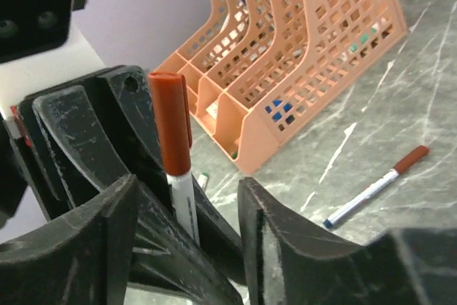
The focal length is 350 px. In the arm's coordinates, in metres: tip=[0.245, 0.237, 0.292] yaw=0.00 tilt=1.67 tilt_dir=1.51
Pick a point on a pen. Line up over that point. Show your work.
Pen: pixel (166, 82)
Going straight down, the gripper lands at: (189, 184)
Gap right in the image: about 0.021 m, ignoring height (the point only appears left of the landing spot because of the viewpoint)
Gap up in the image: about 0.005 m
Image right, in the arm's axes = (cos(yaw), sin(yaw)) = (cos(0.00), sin(0.00)) = (1.000, 0.000)
Image up, in the arm's axes = (-sin(yaw), cos(yaw)) = (0.000, 1.000)
Move = gap right * image right + gap up * image up = 0.021 * (1.000, 0.000) + 0.005 * (0.000, 1.000) = (0.021, 0.005) m
Goal = tip + move = (0.245, 0.237) + (0.021, 0.005) = (0.266, 0.242) m
Distance to move = sqrt(0.021^2 + 0.005^2) = 0.022 m
Lined up already (within 0.02 m)? 0.022 >= 0.02, so no
